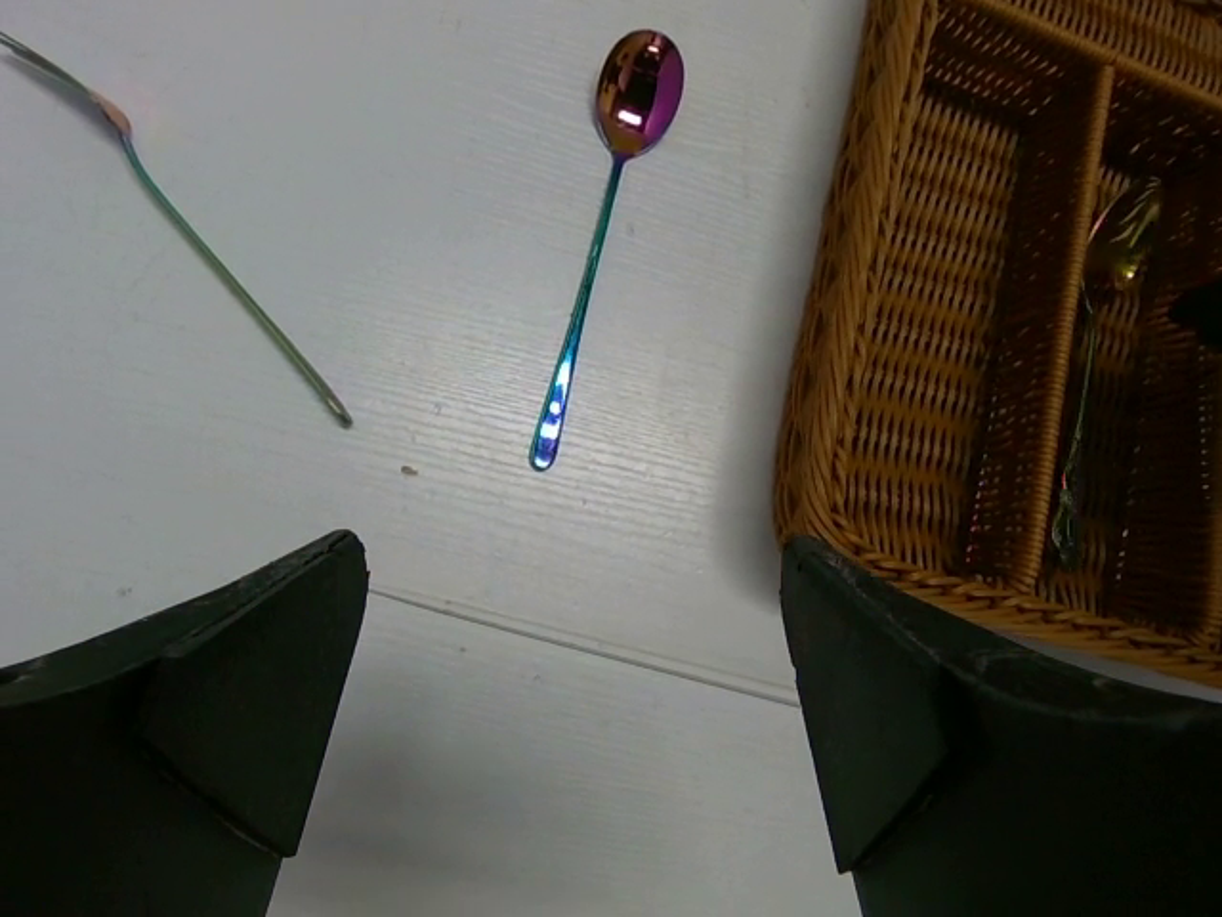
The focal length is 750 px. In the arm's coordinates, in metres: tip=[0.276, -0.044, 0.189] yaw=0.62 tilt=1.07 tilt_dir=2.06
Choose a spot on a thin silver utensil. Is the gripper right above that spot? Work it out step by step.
Thin silver utensil: at (214, 264)
Spot straight below the gripper: (493, 573)
Gap right in the picture ~ -0.123 m
Gap up in the picture ~ 0.129 m
Picture right, in the arm's axes = (cos(yaw), sin(yaw)) = (cos(0.62), sin(0.62)) = (0.814, 0.581)
Picture up, in the arm's axes = (-sin(yaw), cos(yaw)) = (-0.581, 0.814)
Move = gap right * picture right + gap up * picture up = -0.123 * (0.814, 0.581) + 0.129 * (-0.581, 0.814) = (-0.175, 0.034) m
New position = tip + move = (0.276, -0.044) + (-0.175, 0.034) = (0.101, -0.010) m
Distance to move = sqrt((-0.175)**2 + 0.034**2) = 0.178 m
Lined up (within 0.02 m)? 0.178 >= 0.02, so no
